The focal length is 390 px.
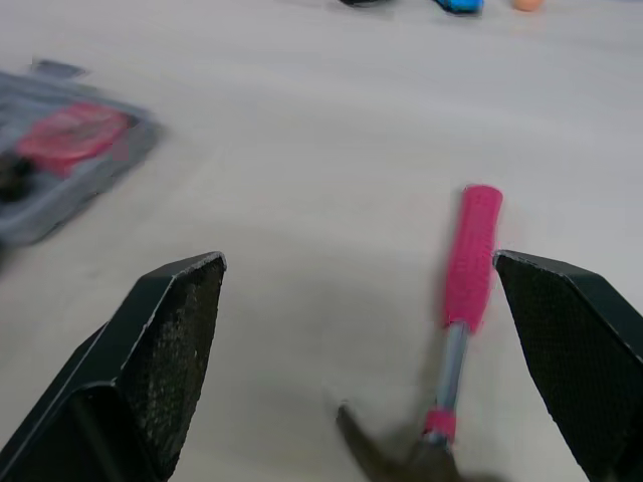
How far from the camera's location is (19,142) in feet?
0.75

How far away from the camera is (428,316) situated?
189mm

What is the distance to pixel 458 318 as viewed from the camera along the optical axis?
0.18m

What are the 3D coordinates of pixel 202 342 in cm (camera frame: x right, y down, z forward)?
(-2.6, 2.2, 8.4)

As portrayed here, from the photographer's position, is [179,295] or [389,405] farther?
[389,405]

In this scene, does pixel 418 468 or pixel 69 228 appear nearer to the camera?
pixel 418 468

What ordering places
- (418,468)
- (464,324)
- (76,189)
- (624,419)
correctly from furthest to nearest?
1. (76,189)
2. (464,324)
3. (418,468)
4. (624,419)

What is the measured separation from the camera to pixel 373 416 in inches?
6.03

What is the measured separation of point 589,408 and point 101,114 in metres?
0.29

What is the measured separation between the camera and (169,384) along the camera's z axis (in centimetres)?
6.8

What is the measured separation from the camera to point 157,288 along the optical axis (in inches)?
2.75

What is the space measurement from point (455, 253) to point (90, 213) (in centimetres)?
20.6

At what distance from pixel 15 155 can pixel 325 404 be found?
0.742 feet

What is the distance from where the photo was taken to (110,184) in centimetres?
23.8

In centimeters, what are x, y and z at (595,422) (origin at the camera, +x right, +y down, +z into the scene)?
(4.6, 3.1, 6.5)

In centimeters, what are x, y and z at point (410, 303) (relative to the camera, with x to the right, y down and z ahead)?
(4.3, 3.2, 19.4)

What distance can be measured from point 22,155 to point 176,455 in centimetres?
23.5

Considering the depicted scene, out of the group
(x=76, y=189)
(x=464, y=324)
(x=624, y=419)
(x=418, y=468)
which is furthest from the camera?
(x=76, y=189)

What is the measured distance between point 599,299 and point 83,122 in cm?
28.4

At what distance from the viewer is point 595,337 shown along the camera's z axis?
2.55 inches

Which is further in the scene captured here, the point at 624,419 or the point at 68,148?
the point at 68,148

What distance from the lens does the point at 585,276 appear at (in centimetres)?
7.3

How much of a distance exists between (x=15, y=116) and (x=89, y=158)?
0.282 ft
